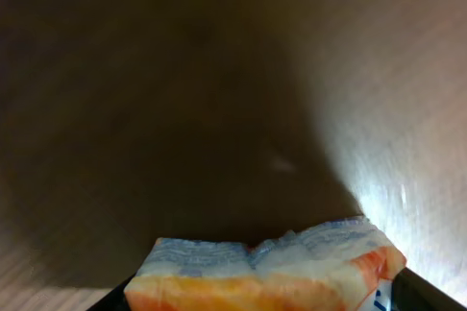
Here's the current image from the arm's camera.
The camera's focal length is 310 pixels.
### Tell me how far the end effector's fingertips are from the packet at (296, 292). (Unit: cm)
About 2.8 cm from the packet.

